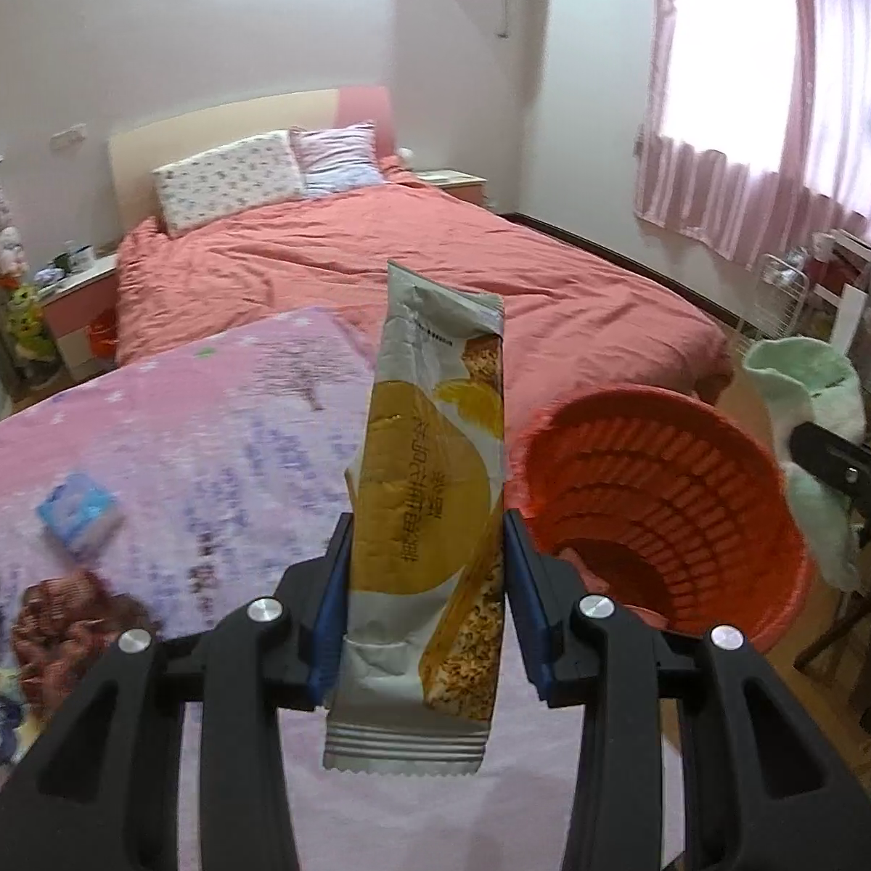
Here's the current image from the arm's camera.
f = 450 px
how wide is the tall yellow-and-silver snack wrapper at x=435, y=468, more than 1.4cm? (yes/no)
yes
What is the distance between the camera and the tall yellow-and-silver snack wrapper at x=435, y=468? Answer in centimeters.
11cm
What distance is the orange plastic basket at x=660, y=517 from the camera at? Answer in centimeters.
46cm
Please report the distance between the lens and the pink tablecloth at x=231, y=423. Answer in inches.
14in
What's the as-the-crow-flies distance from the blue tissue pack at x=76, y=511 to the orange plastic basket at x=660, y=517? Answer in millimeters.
570mm
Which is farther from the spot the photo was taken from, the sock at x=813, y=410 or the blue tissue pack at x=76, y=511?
the blue tissue pack
